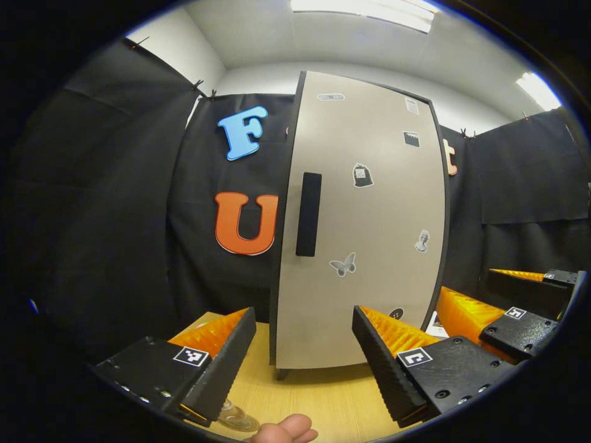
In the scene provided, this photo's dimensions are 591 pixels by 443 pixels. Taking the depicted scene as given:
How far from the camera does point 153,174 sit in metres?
0.683

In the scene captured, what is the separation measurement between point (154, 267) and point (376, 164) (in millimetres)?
938

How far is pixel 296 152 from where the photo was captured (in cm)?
36.4

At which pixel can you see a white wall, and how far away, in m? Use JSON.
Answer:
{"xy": [262, 77], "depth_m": 0.930}

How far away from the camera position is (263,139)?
2.870ft

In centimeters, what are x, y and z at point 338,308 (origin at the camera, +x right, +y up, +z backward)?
(8.1, -19.3, -34.2)

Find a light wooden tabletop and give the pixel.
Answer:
(342, 400)

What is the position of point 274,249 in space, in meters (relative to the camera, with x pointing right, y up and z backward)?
(-0.039, -0.058, -0.352)

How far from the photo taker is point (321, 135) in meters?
0.366

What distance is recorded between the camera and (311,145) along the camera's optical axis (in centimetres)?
36.5

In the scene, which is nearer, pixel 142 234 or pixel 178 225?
pixel 142 234

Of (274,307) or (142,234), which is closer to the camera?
(274,307)

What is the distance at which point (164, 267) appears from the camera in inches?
29.29

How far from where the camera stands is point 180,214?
0.795 metres

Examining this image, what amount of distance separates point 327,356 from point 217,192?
81.5cm

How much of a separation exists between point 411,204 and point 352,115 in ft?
0.843

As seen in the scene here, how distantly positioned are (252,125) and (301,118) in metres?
0.637

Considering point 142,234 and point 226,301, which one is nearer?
point 142,234

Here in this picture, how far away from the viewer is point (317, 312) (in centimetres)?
34.3
